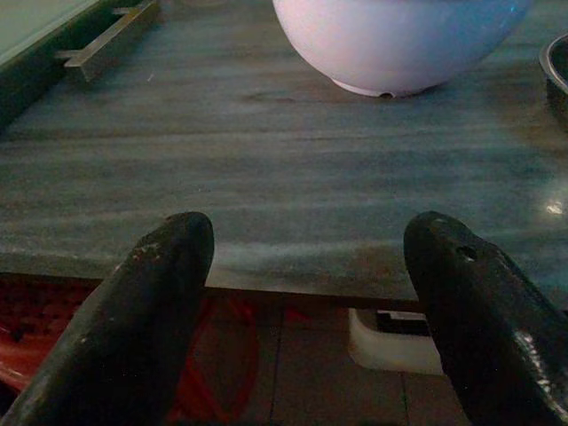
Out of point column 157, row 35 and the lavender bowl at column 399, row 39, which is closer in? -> the lavender bowl at column 399, row 39
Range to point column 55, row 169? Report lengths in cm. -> About 17.0 cm from the camera.
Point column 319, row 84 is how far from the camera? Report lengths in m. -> About 0.218 m from the camera.
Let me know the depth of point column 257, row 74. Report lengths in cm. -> It's roughly 23.1 cm from the lens.
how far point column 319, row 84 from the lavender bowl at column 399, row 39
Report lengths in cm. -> Best guess: 7.0 cm.
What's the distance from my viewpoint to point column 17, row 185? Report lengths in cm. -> Approximately 16.2 cm.
